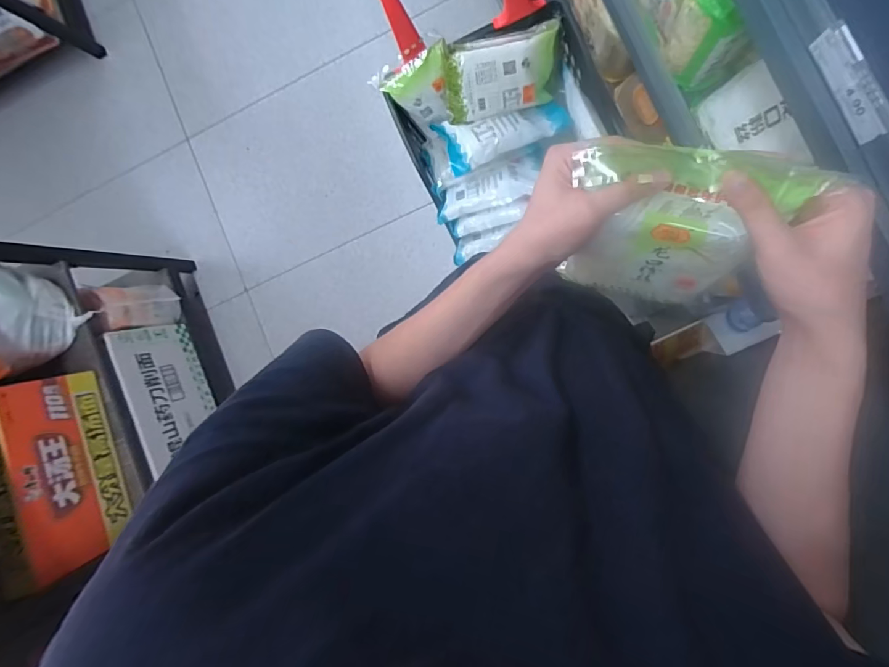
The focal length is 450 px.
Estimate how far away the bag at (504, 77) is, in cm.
91.8
